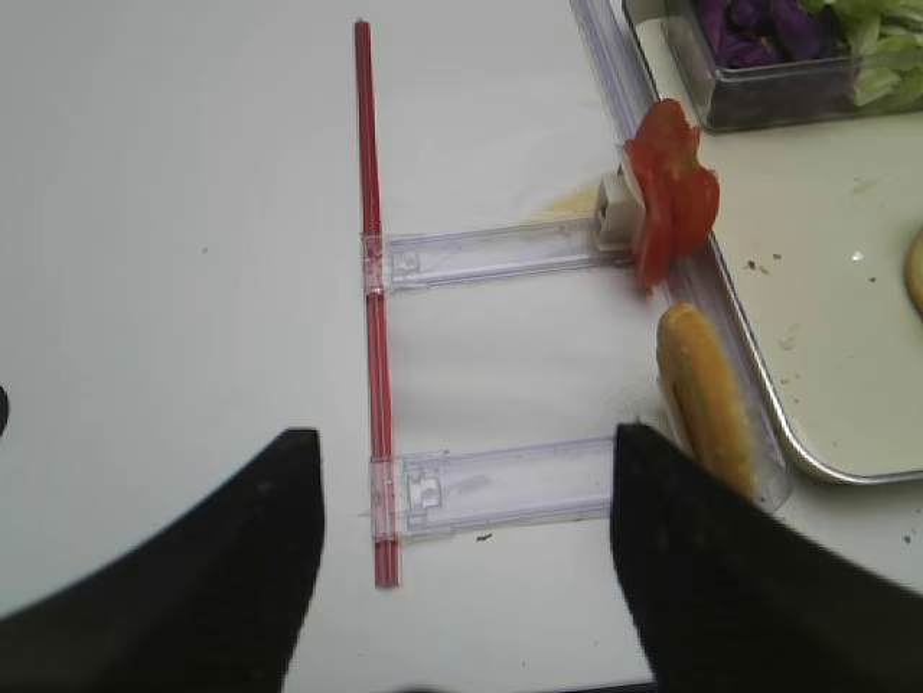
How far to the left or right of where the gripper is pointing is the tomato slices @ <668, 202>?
4in right.
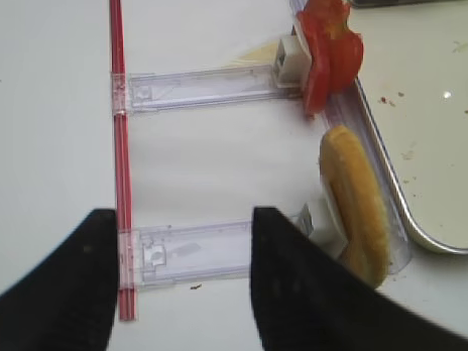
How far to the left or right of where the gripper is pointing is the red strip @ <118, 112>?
2in left.
